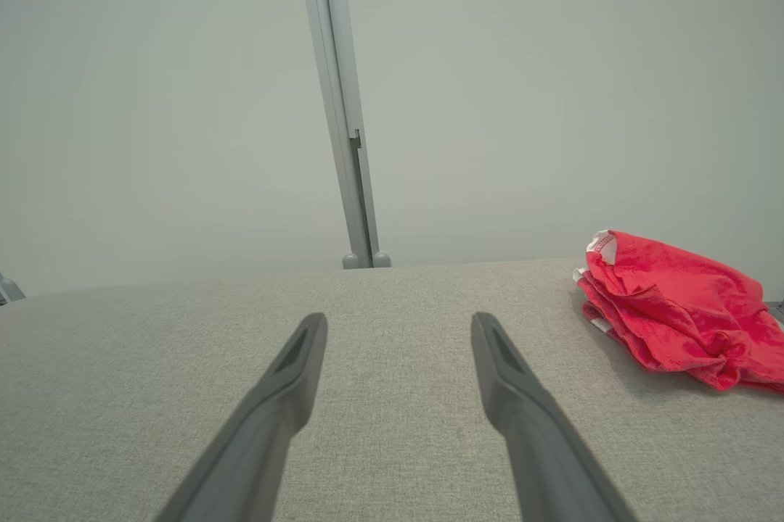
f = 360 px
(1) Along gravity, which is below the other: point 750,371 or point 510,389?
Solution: point 750,371
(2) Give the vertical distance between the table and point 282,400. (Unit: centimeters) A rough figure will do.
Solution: about 16 centimetres
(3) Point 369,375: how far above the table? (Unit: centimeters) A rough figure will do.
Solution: about 0 centimetres
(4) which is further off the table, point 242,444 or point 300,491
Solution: point 242,444
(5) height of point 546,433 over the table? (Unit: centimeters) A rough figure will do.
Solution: about 16 centimetres
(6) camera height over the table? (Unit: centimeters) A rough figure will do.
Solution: about 22 centimetres
